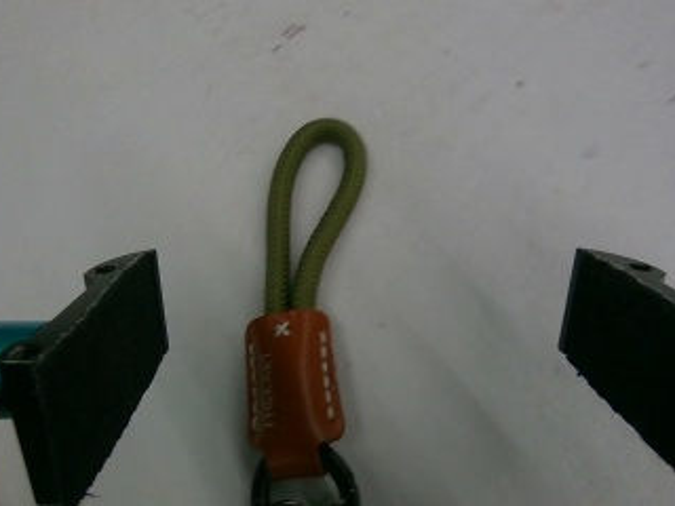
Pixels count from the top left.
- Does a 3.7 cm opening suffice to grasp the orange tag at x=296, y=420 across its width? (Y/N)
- Y
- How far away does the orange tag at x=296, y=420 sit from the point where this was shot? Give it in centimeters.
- 11.0 cm
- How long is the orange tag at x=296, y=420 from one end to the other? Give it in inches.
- 1.6 in
